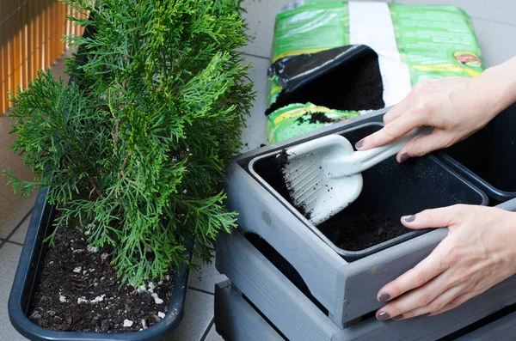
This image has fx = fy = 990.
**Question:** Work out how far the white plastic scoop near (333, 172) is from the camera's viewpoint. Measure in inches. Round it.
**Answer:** 38 in

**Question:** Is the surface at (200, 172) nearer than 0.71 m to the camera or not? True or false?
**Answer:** false

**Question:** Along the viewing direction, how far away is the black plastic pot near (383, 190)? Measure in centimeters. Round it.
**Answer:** 102 cm

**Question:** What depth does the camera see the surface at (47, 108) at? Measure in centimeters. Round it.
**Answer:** 93 cm

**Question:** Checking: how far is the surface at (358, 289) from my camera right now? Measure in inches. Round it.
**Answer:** 33 in

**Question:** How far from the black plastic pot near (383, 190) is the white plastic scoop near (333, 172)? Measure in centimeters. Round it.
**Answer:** 7 cm

